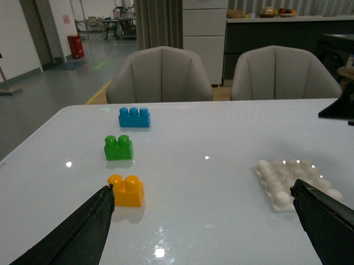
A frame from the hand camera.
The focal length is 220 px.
[INFO] the yellow block located at (126, 191) camera depth: 404 mm
[INFO] the point at (104, 156) camera depth: 571 mm
[INFO] the point at (300, 63) camera depth: 960 mm
